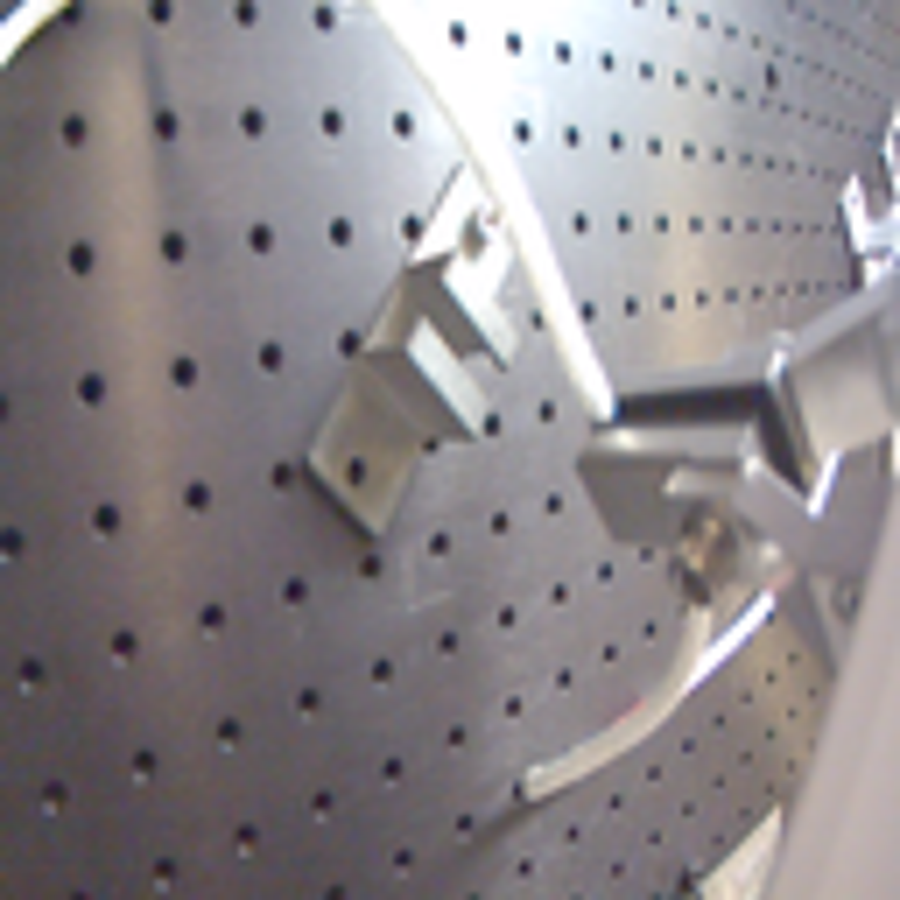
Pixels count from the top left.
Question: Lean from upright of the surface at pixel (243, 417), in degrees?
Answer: 90

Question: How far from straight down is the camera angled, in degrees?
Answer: 36

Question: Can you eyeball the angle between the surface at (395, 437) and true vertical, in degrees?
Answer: 90

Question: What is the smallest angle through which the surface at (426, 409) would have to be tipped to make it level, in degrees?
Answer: 89

